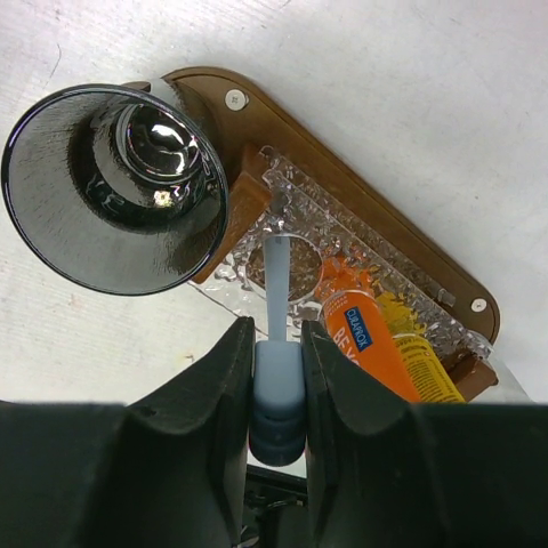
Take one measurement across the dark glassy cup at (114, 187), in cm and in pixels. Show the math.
Physical span ≈ 8.1 cm
Opposite edges: (114, 85), (114, 293)
Span in pixels = 293 - 85 = 208 px
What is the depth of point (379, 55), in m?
0.272
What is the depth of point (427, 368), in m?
0.235
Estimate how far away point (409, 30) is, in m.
0.266
